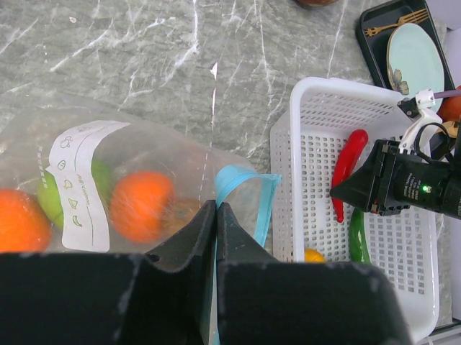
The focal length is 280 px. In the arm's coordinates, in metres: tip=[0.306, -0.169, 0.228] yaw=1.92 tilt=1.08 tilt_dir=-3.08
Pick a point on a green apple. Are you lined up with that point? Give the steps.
Green apple: at (48, 198)
Going straight down, the gripper lands at: (155, 207)
Error right in the picture ≈ -0.091 m
Error up in the picture ≈ 0.007 m
Picture right, in the arm's axes = (cos(yaw), sin(yaw)) = (cos(1.92), sin(1.92)) = (-0.342, 0.940)
Picture up, in the arm's axes = (-sin(yaw), cos(yaw)) = (-0.940, -0.342)
Move = error right × picture right + error up × picture up = -0.091 × (-0.342, 0.940) + 0.007 × (-0.940, -0.342) = (0.025, -0.088) m
New position = tip + move = (0.306, -0.169) + (0.025, -0.088) = (0.331, -0.257) m
Length of the move = √(0.025² + (-0.088)²) = 0.091 m
Lined up (within 0.02 m)? 0.091 ≥ 0.02, so no
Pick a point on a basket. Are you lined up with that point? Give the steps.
Basket: at (328, 108)
Going straight down, the gripper lands at: (155, 207)
Error right in the picture ≈ 0.235 m
Error up in the picture ≈ 0.142 m
Picture right, in the arm's axes = (cos(yaw), sin(yaw)) = (cos(1.92), sin(1.92)) = (-0.342, 0.940)
Picture up, in the arm's axes = (-sin(yaw), cos(yaw)) = (-0.940, -0.342)
Move = error right × picture right + error up × picture up = 0.235 × (-0.342, 0.940) + 0.142 × (-0.940, -0.342) = (-0.214, 0.172) m
New position = tip + move = (0.306, -0.169) + (-0.214, 0.172) = (0.092, 0.003) m
Length of the move = √((-0.214)² + 0.172²) = 0.275 m
Lined up (within 0.02 m)? 0.275 ≥ 0.02, so no
